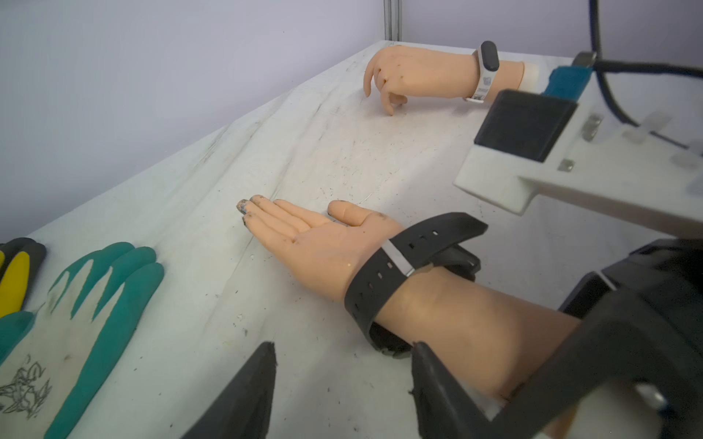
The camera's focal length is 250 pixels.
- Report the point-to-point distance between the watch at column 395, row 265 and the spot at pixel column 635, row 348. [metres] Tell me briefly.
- About 0.080 m.
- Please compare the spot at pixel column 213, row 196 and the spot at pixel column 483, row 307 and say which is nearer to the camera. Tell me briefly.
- I'd say the spot at pixel column 483, row 307.
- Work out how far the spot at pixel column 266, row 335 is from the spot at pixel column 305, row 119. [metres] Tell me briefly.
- Roughly 0.314 m in a straight line.
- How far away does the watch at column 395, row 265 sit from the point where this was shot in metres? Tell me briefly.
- Estimated at 0.125 m.
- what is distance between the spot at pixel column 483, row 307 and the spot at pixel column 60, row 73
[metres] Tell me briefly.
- I get 0.497 m.
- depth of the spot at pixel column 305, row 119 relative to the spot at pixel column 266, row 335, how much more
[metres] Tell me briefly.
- That's about 0.215 m.
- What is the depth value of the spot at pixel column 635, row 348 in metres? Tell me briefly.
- 0.069 m, roughly.
